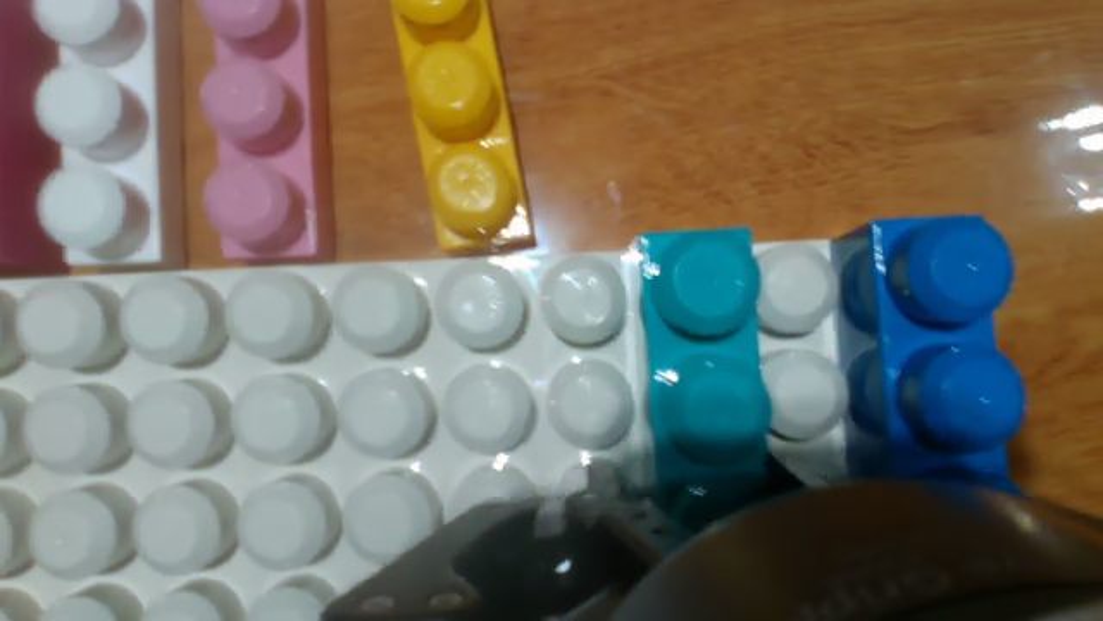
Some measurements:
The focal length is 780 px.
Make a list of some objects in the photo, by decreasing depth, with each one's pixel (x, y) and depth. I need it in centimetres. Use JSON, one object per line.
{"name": "pink toy brick", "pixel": [28, 157], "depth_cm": 25.5}
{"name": "white studded baseplate", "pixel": [112, 104], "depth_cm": 24.2}
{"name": "yellow toy brick", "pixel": [462, 118], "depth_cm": 24.1}
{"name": "white studded baseplate", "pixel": [197, 445], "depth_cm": 24.1}
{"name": "pink toy brick", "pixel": [267, 197], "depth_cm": 23.9}
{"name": "white studded baseplate", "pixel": [805, 382], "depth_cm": 23.3}
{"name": "blue toy brick", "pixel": [709, 402], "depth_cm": 19.7}
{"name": "blue toy brick", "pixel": [933, 394], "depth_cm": 19.7}

